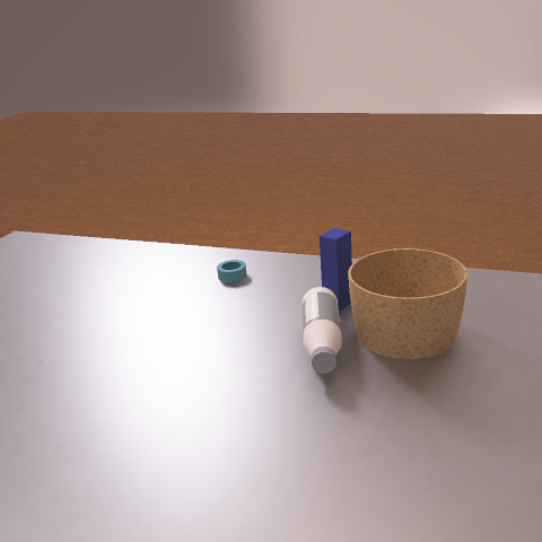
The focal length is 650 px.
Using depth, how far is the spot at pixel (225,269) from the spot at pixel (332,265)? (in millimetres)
about 238mm
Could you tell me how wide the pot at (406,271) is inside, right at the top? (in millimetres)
about 145mm
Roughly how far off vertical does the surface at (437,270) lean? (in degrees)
about 3°
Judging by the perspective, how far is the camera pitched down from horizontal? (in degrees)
about 25°
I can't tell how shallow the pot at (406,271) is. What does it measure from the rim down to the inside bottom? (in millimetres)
about 88mm
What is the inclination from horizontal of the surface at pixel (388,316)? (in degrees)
about 86°
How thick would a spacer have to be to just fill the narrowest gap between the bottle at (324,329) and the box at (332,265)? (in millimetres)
about 15mm
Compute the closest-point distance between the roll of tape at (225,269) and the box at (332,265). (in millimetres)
about 168mm
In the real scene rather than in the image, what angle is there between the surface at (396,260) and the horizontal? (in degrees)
about 88°
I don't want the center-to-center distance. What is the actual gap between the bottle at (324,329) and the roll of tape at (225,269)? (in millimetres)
about 172mm
